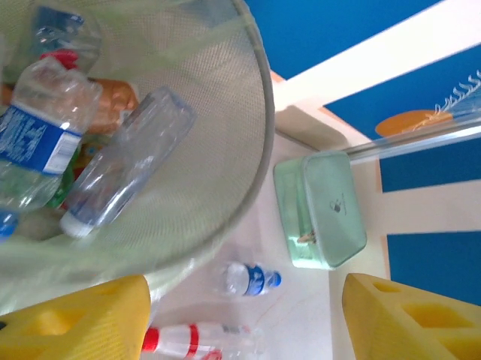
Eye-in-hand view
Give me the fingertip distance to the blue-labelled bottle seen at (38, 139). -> 21.6 cm
